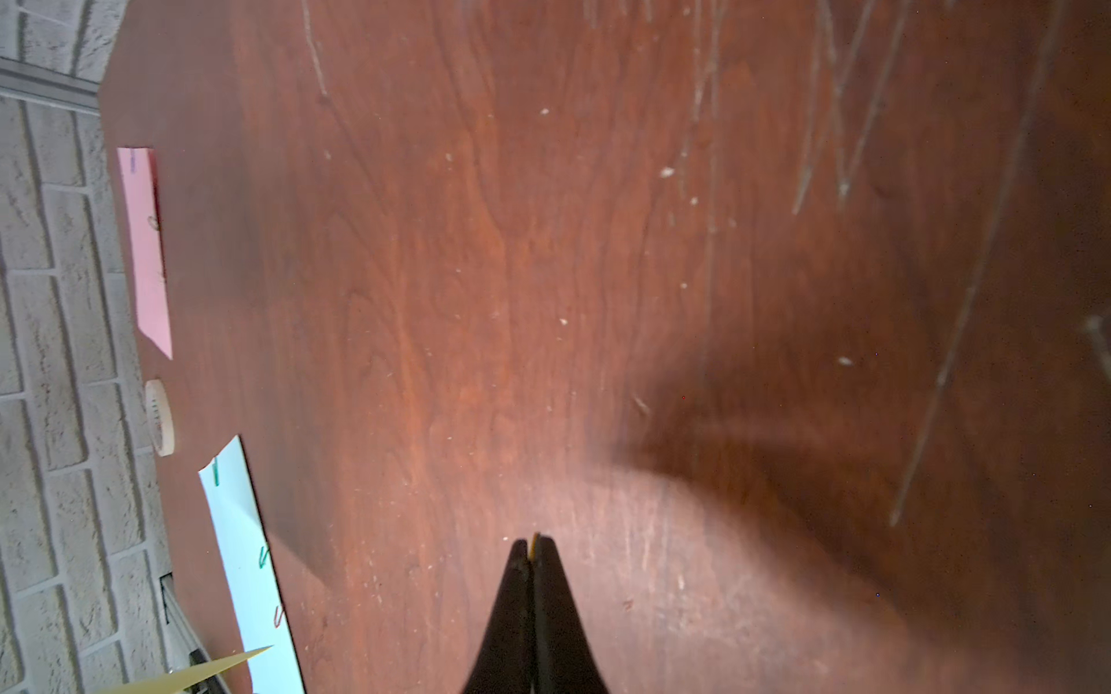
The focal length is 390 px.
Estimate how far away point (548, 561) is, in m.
0.09
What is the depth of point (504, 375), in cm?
13.5
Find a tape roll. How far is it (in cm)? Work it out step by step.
Location: (159, 423)
Edges: (152, 380), (166, 456)
Size in pixels = sqrt((166 - 152)**2 + (456 - 380)**2) = 77 px
Real size ~ 9.0 cm
Depth = focal length * real size / size in pixels = 390 * 9.0 / 77 = 45.6 cm
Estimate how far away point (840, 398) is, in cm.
8.0
